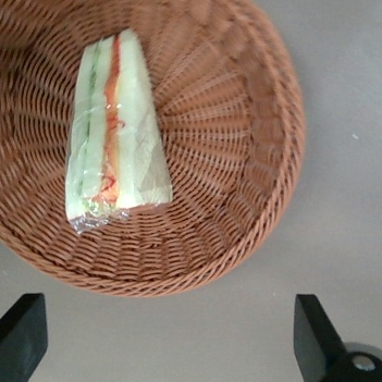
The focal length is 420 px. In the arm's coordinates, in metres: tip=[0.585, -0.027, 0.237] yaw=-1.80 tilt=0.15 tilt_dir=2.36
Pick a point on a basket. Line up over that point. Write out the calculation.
Basket: at (257, 115)
Going straight down, the gripper lands at: (209, 151)
Offset right in the picture ≈ 0.042 m
Offset up in the picture ≈ 0.032 m
Picture right, in the arm's axes = (cos(yaw), sin(yaw)) = (cos(-1.80), sin(-1.80)) = (-0.227, -0.974)
Picture up, in the arm's axes = (-sin(yaw), cos(yaw)) = (0.974, -0.227)
Move = offset right · picture right + offset up · picture up = 0.042 · (-0.227, -0.974) + 0.032 · (0.974, -0.227) = (0.022, -0.048) m
Goal = tip + move = (0.585, -0.027) + (0.022, -0.048) = (0.607, -0.075) m
Length of the move = √(0.022² + (-0.048)²) = 0.053 m
Lined up to begin with (within 0.02 m)? 0.053 ≥ 0.02, so no
